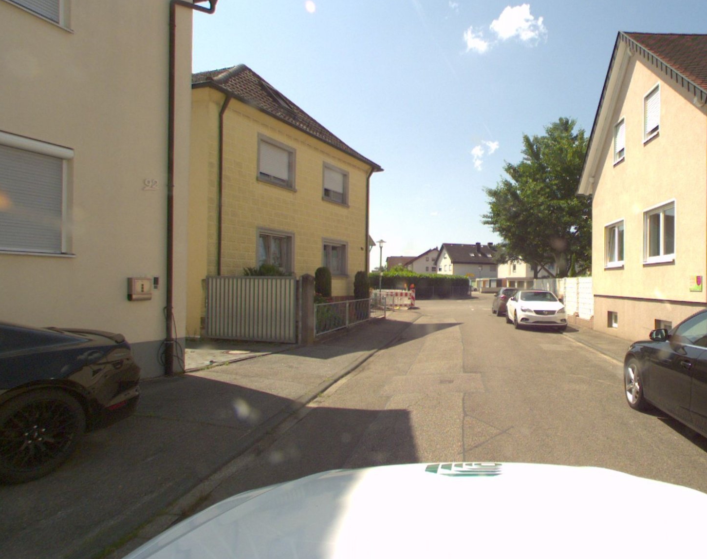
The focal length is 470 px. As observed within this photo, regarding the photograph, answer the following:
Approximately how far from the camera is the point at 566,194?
78.2 ft

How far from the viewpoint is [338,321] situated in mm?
15185

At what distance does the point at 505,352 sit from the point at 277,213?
9236 millimetres

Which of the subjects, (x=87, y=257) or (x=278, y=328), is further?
(x=278, y=328)

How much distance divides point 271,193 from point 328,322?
15.0 ft

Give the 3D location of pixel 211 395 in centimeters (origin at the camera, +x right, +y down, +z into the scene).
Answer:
(-176, 151, 677)

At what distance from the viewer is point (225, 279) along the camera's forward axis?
13209 mm

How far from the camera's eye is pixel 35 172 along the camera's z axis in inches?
274

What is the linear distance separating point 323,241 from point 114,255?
11251 mm

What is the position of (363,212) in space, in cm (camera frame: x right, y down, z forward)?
(67, -292, 2132)

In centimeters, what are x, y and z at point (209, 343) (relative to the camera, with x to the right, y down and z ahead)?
(-337, 157, 1280)

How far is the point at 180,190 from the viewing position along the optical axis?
28.1 ft

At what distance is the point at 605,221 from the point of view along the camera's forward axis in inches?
558

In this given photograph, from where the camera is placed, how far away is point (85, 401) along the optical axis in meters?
4.59

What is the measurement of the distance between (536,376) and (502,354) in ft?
8.30

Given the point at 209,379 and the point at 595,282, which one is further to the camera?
the point at 595,282

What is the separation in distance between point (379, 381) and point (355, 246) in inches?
523

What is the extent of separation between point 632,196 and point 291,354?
32.3 feet

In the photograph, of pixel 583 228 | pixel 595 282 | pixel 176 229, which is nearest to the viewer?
pixel 176 229

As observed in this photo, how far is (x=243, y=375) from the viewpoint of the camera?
8214 mm

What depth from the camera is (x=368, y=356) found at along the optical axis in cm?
1079

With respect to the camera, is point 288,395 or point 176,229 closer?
point 288,395

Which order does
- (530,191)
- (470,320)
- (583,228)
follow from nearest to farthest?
(470,320), (530,191), (583,228)
